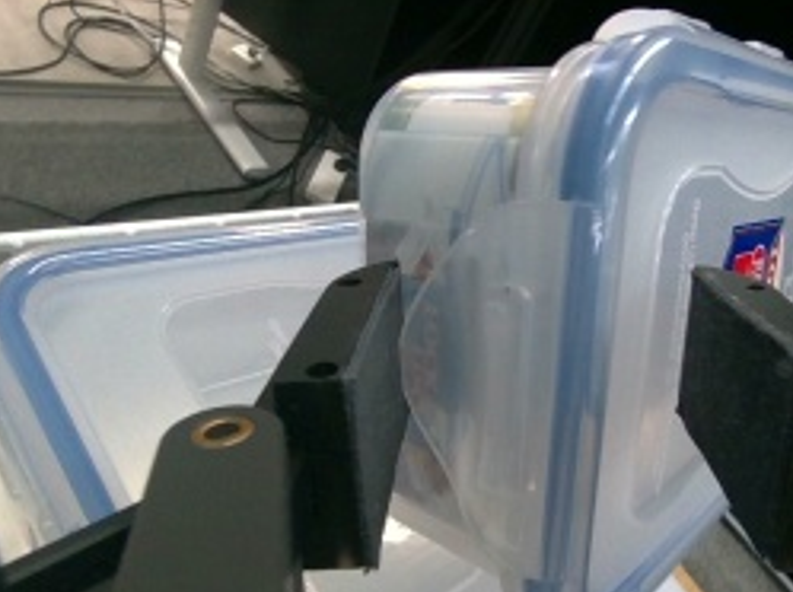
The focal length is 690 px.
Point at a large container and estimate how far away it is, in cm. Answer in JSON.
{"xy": [638, 163], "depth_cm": 10.3}
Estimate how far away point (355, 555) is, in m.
0.085
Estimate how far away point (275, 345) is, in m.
0.158
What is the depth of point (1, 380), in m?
0.124
